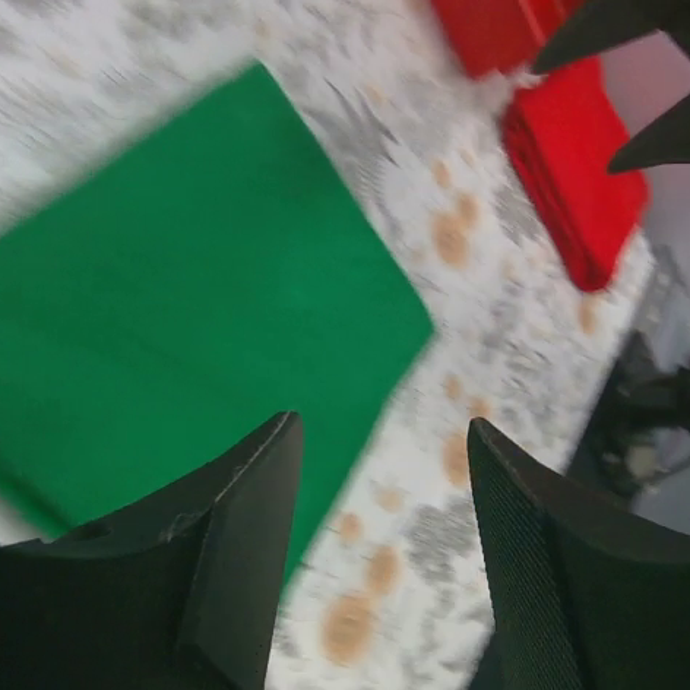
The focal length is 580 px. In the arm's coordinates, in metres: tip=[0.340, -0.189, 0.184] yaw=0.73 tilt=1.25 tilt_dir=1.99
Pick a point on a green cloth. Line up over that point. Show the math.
Green cloth: at (212, 288)
Where the gripper would land: (157, 456)
Error right in the picture ≈ 0.020 m
Error up in the picture ≈ 0.084 m
Picture right, in the arm's axes = (cos(yaw), sin(yaw)) = (cos(0.73), sin(0.73)) = (0.745, 0.667)
Picture up, in the arm's axes = (-sin(yaw), cos(yaw)) = (-0.667, 0.745)
Move = error right · picture right + error up · picture up = 0.020 · (0.745, 0.667) + 0.084 · (-0.667, 0.745) = (-0.041, 0.076) m
New position = tip + move = (0.340, -0.189) + (-0.041, 0.076) = (0.299, -0.113) m
Distance to move = √((-0.041)² + 0.076²) = 0.086 m
Lined up before moving (within 0.02 m)? 0.086 ≥ 0.02, so no
